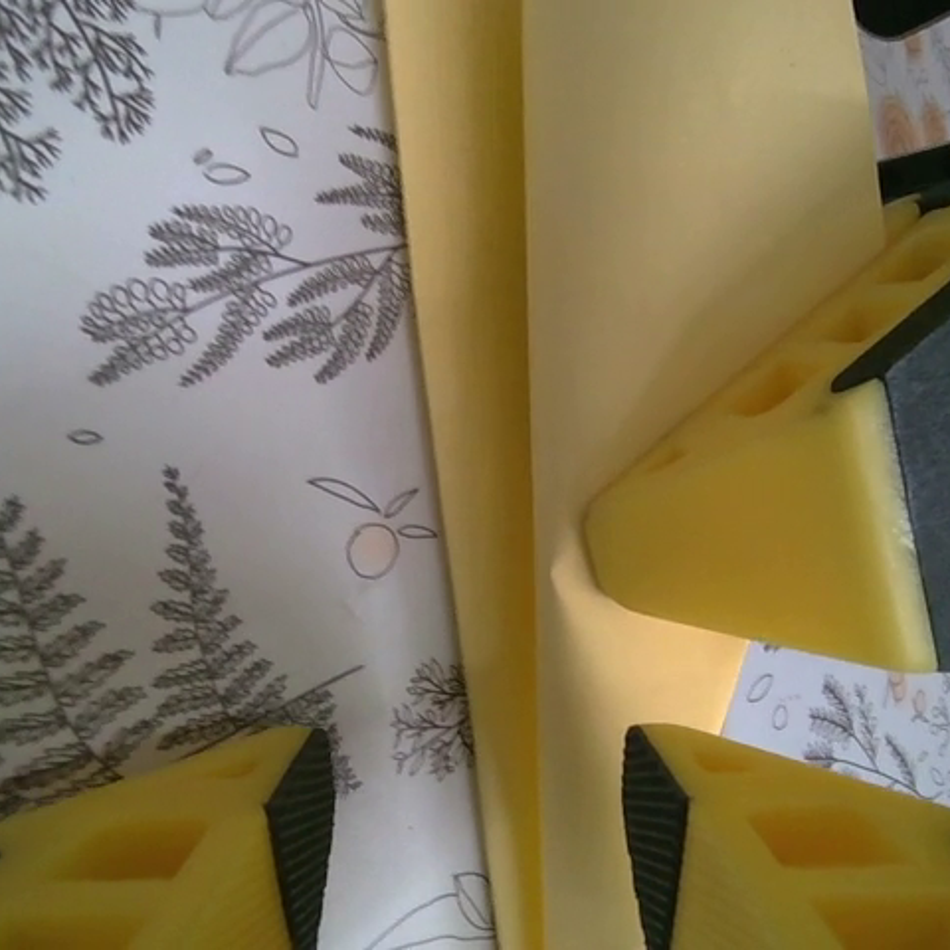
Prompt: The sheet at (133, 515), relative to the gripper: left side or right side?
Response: left

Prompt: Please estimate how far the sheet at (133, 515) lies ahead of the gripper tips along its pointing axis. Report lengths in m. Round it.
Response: 0.01 metres

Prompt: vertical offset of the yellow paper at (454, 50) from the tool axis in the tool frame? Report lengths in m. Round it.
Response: up 0.08 metres

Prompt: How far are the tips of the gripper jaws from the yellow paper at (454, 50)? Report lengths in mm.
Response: 104 millimetres

